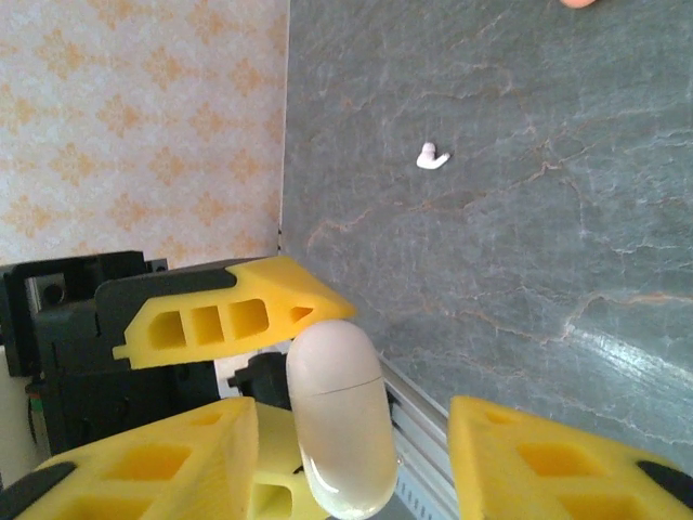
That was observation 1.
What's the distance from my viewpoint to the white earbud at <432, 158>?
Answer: 378 mm
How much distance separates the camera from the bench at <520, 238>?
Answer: 317 mm
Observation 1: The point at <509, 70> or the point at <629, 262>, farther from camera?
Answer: the point at <509, 70>
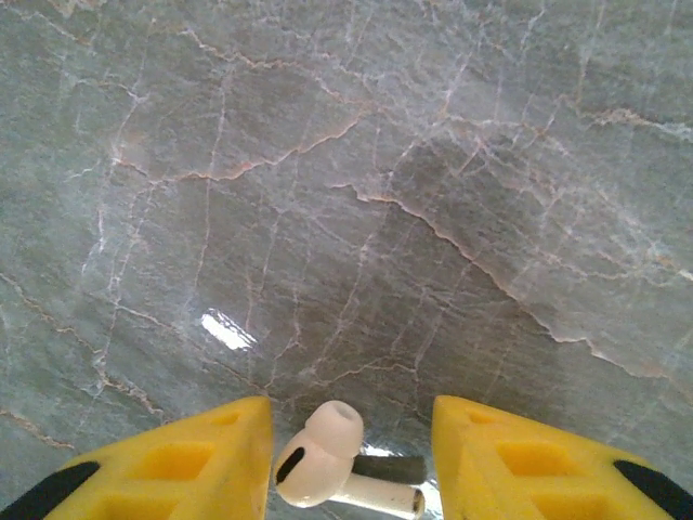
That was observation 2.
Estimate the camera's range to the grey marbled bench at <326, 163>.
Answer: 91 mm
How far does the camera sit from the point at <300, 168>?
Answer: 92 mm
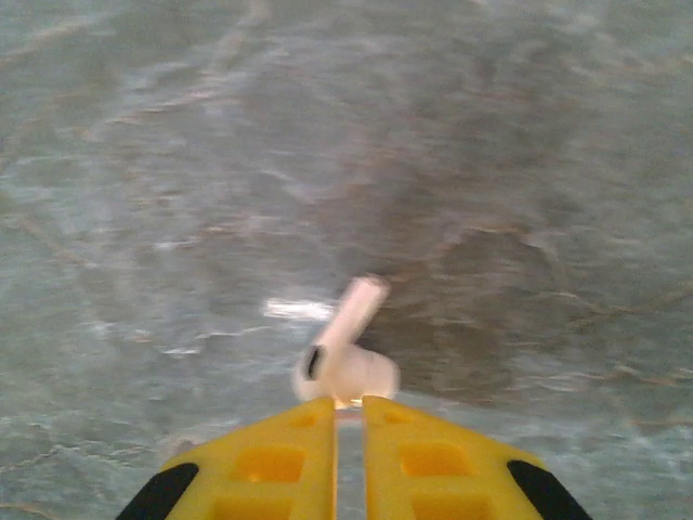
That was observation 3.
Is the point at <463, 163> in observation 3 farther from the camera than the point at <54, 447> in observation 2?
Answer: no
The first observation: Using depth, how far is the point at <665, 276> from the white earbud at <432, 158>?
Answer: 201 mm
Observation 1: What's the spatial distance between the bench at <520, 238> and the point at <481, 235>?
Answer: 37 mm
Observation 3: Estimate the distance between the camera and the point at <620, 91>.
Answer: 69 mm
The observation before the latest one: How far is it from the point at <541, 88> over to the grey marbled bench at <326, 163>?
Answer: 45 mm
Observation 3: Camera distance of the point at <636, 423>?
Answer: 89 mm
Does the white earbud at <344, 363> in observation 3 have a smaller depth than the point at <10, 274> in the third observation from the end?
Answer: yes
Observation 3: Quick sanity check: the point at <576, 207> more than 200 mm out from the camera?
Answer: no
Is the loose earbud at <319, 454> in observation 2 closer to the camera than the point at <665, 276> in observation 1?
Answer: yes
